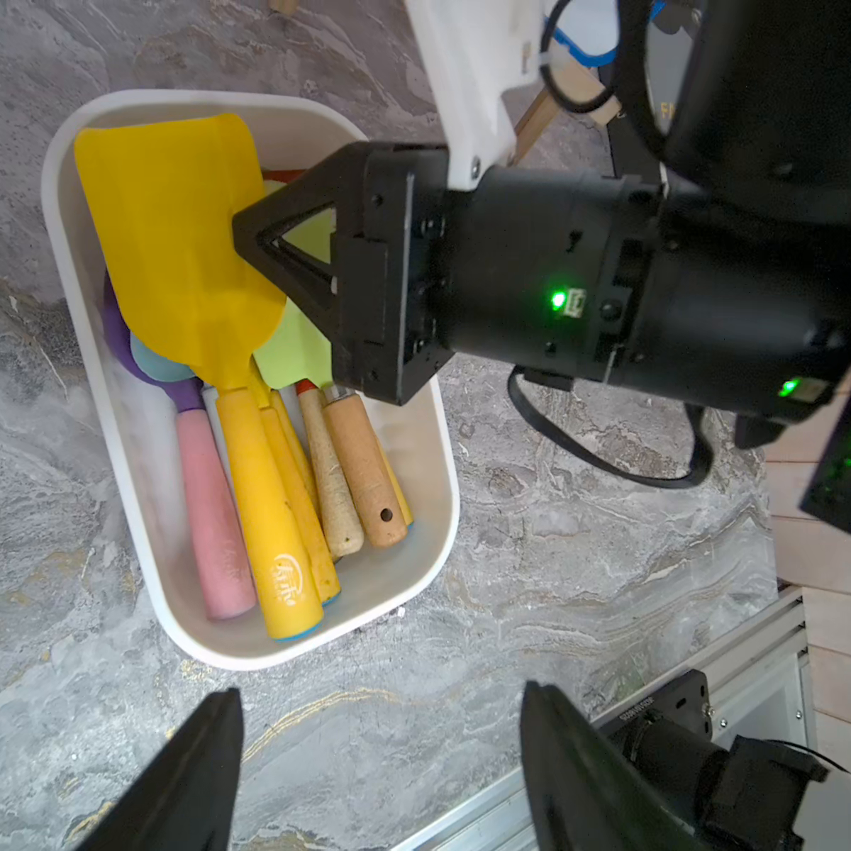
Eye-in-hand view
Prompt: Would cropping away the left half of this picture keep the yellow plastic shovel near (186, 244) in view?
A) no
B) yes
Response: A) no

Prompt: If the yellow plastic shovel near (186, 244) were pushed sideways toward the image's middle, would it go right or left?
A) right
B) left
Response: A) right

